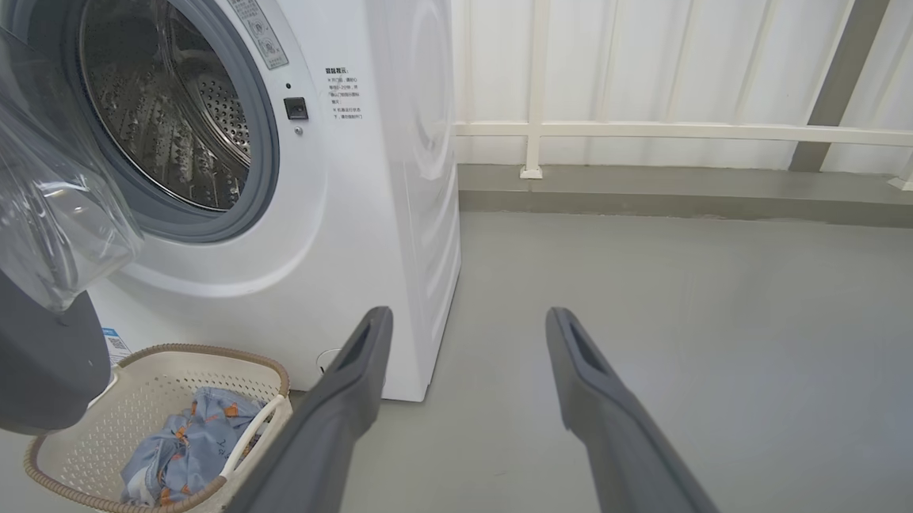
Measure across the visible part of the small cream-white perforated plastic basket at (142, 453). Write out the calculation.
Actual size ≈ 22.6 cm
Edges: (101, 512), (220, 347)
Size in the image = sqrt((220 - 101)^2 + (512 - 347)^2) = 203 px
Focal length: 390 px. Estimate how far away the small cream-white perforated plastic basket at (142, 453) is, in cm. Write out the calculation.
Distance = focal length * actual size / size in the image = 390 * 22.6 / 203 = 43.4 cm
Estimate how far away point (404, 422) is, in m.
0.590
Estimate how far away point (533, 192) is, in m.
1.184
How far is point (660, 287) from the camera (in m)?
0.845
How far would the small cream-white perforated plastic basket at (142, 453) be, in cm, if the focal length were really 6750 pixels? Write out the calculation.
Distance = focal length * actual size / size in the image = 6750 * 22.6 / 203 = 751.5 cm
